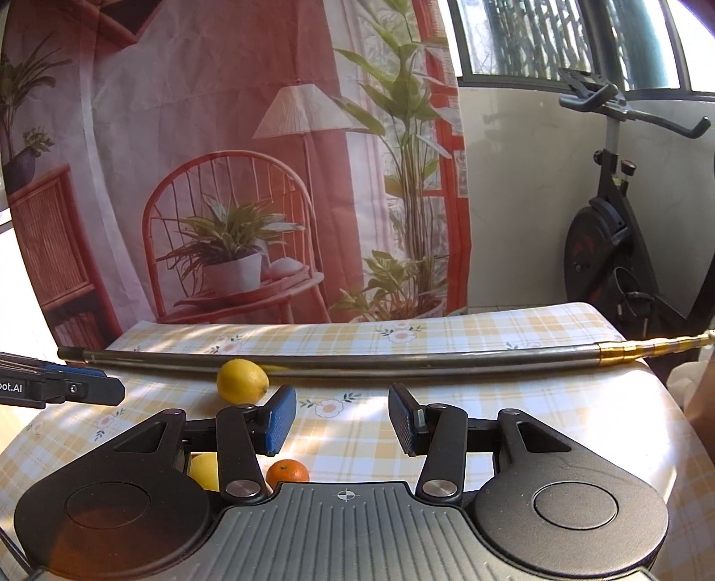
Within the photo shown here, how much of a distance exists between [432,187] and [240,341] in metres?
0.67

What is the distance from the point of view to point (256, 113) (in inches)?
24.70

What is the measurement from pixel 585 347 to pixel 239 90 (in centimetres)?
78.8

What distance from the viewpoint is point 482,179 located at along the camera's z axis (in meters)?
1.19

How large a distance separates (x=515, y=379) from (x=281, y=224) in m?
0.61

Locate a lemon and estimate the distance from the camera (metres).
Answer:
(205, 470), 0.228 metres

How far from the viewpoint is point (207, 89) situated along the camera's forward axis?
56.3 cm

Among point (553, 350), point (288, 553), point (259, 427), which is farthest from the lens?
point (553, 350)

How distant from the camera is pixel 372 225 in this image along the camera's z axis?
85.5cm

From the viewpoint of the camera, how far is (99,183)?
0.55 m

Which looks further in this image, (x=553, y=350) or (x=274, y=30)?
(x=274, y=30)

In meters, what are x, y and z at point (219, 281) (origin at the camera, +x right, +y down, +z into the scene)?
(-0.289, -0.072, 0.747)

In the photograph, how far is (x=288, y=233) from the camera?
0.77m

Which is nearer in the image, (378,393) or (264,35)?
(378,393)

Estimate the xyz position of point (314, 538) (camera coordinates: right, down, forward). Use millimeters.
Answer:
(-4, 35, 44)

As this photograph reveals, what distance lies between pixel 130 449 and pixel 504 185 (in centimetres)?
143.5

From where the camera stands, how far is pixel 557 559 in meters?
0.03

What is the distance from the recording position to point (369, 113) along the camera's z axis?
726 mm
